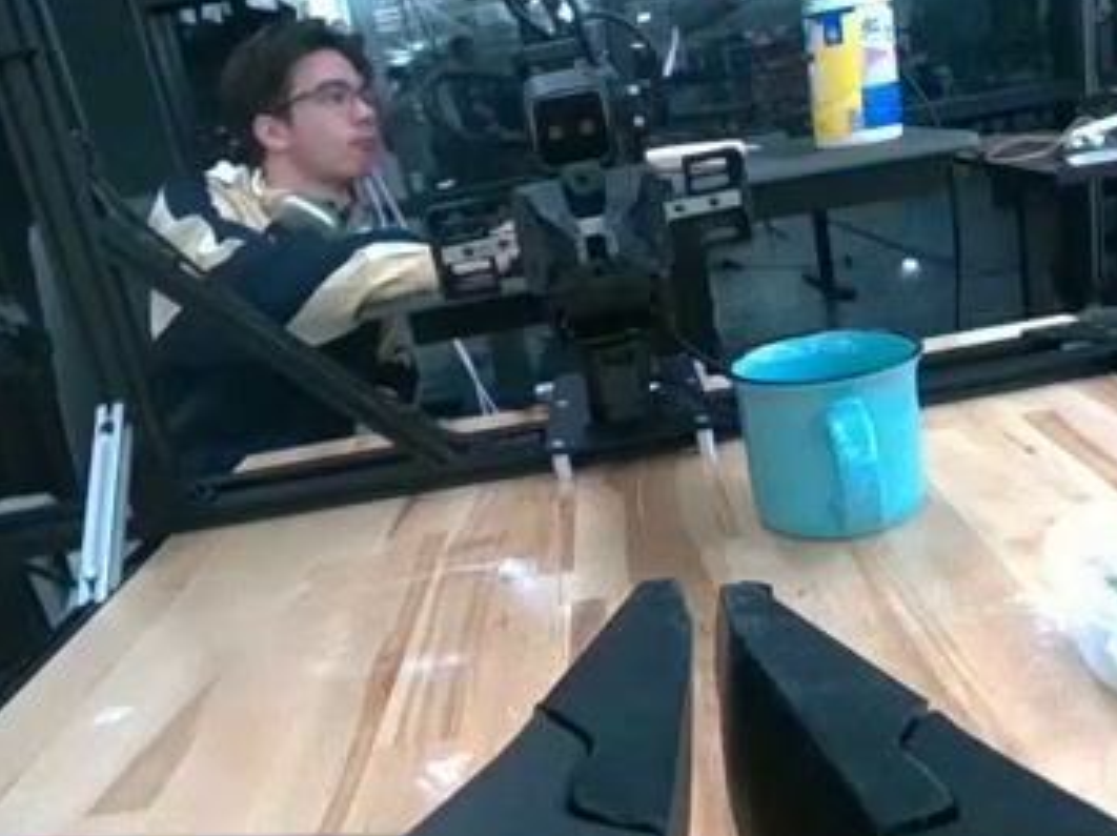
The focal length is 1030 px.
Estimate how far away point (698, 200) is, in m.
0.60
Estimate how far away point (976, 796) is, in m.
0.06
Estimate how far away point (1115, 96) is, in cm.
265.5
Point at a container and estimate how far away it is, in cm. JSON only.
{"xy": [821, 383], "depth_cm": 53.6}
